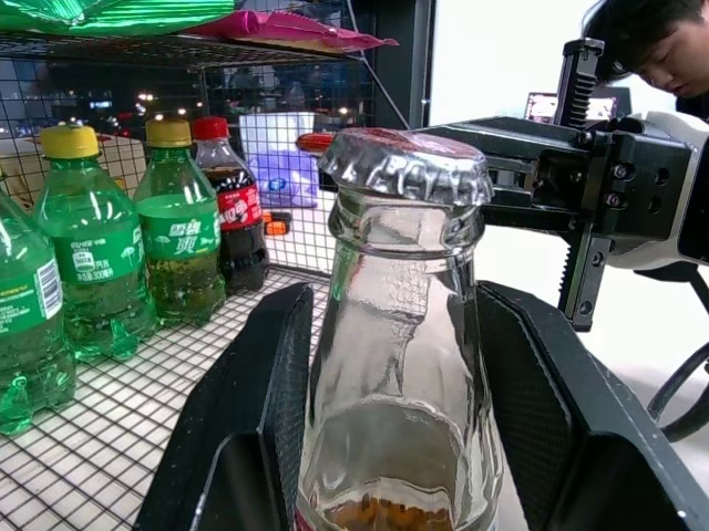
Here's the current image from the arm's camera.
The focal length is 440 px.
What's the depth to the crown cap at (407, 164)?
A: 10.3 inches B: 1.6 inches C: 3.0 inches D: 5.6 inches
C

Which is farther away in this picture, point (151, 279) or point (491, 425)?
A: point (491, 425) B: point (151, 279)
B

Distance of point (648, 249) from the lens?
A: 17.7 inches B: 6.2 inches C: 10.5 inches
B

